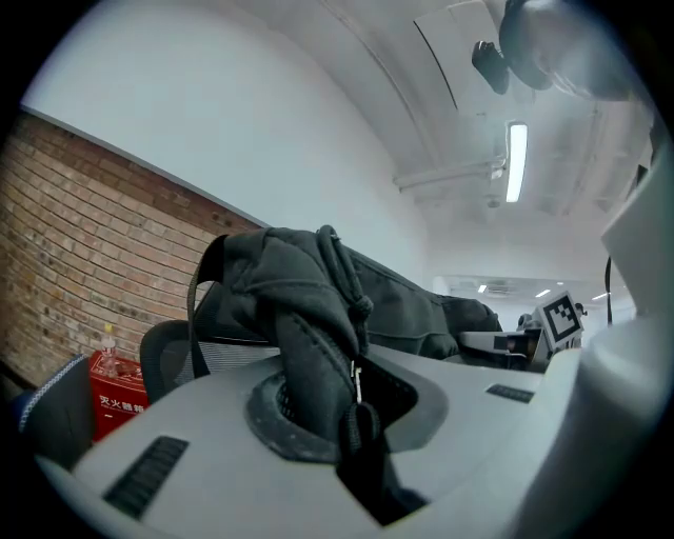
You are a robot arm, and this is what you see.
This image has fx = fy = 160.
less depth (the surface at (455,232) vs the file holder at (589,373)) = file holder not visible
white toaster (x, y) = white toaster not found
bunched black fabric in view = yes
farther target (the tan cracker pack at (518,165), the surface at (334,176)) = no tan cracker pack visible
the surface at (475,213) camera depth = 6.6 feet
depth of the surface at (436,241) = 8.9 feet
